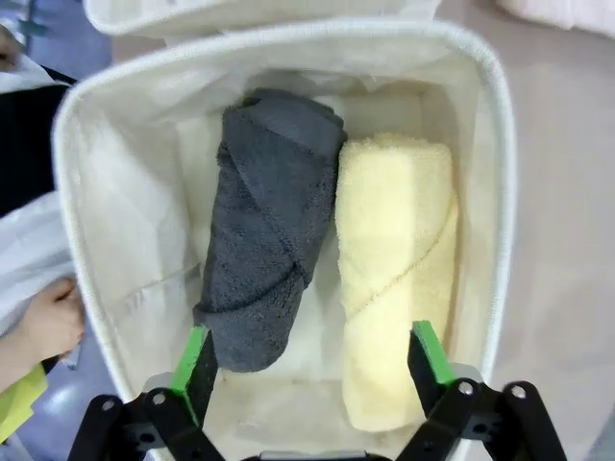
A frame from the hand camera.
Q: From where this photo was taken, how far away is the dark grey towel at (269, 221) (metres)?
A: Seen from the camera, the dark grey towel at (269, 221) lies at a depth of 0.219 metres.
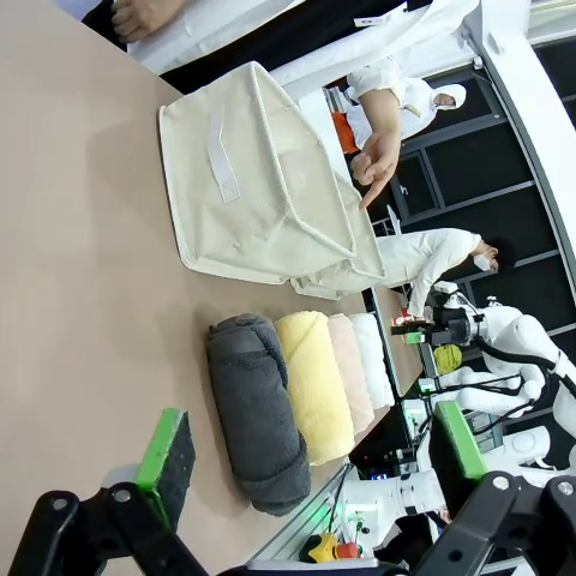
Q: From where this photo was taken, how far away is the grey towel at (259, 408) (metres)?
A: Seen from the camera, the grey towel at (259, 408) lies at a depth of 0.414 metres.
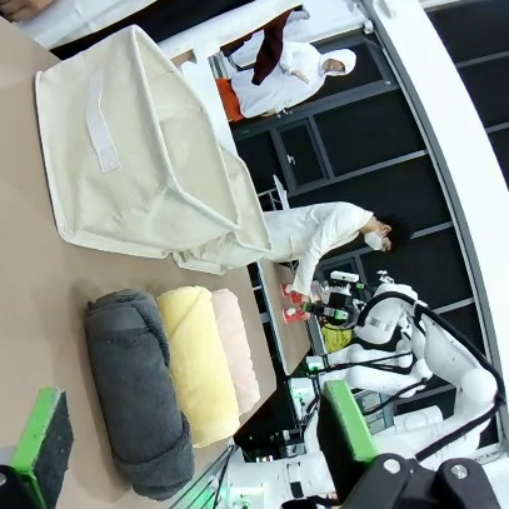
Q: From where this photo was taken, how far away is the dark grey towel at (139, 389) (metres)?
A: Seen from the camera, the dark grey towel at (139, 389) lies at a depth of 0.413 metres.
